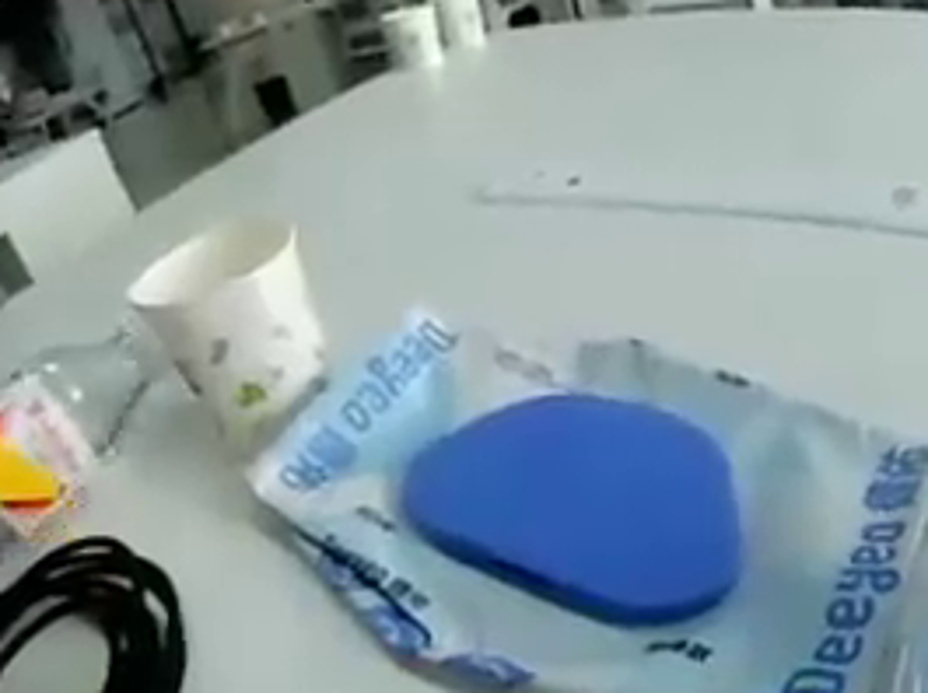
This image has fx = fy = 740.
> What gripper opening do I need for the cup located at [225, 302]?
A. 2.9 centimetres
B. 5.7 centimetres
B
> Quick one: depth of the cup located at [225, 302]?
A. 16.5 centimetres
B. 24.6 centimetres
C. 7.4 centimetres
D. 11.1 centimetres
B
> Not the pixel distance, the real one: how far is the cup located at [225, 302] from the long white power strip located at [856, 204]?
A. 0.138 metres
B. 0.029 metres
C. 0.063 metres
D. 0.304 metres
D
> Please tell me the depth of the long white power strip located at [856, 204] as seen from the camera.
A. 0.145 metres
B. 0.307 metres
B
